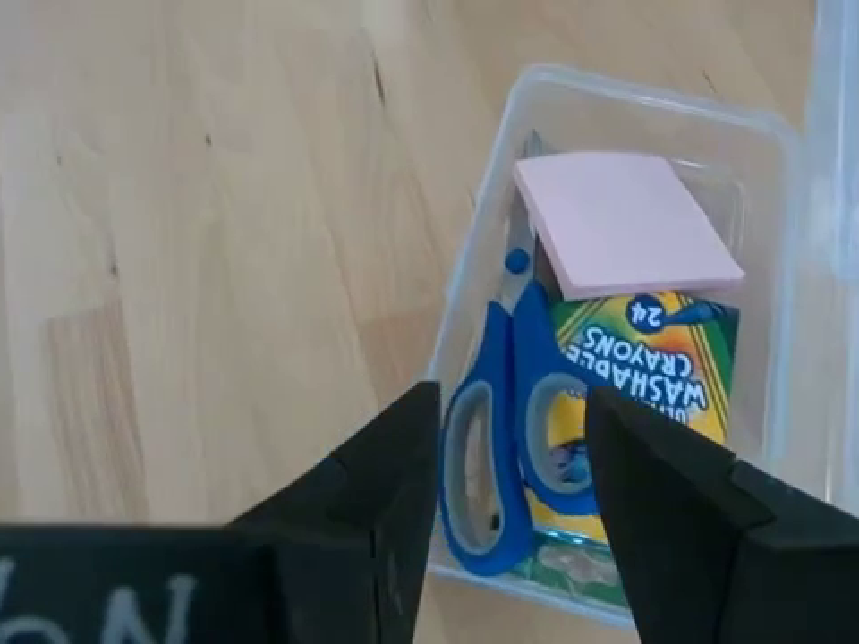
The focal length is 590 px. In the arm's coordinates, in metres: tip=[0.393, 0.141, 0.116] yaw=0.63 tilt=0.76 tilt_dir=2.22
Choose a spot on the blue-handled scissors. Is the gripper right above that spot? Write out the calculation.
Blue-handled scissors: pixel (491, 449)
Spot straight below the gripper: (496, 486)
Offset right in the picture ≈ -0.001 m
Offset up in the picture ≈ 0.013 m
Picture right, in the arm's axes = (cos(yaw), sin(yaw)) = (cos(0.63), sin(0.63)) = (0.808, 0.589)
Picture up, in the arm's axes = (-sin(yaw), cos(yaw)) = (-0.589, 0.808)
Move = offset right × picture right + offset up × picture up = -0.001 × (0.808, 0.589) + 0.013 × (-0.589, 0.808) = (-0.008, 0.010) m
New position = tip + move = (0.393, 0.141) + (-0.008, 0.010) = (0.385, 0.151) m
Distance to move = √((-0.008)² + 0.010²) = 0.013 m
Lined up (within 0.02 m)? 0.013 < 0.02, so yes
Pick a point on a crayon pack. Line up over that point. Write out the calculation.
Crayon pack: pixel (643, 378)
Spot straight below the gripper: (496, 486)
Offset right in the picture ≈ 0.054 m
Offset up in the picture ≈ 0.039 m
Picture right, in the arm's axes = (cos(yaw), sin(yaw)) = (cos(0.63), sin(0.63)) = (0.808, 0.589)
Picture up, in the arm's axes = (-sin(yaw), cos(yaw)) = (-0.589, 0.808)
Move = offset right × picture right + offset up × picture up = 0.054 × (0.808, 0.589) + 0.039 × (-0.589, 0.808) = (0.021, 0.063) m
New position = tip + move = (0.393, 0.141) + (0.021, 0.063) = (0.414, 0.204) m
Distance to move = √(0.021² + 0.063²) = 0.066 m
Lined up before the move (within 0.02 m)? 0.066 ≥ 0.02, so no
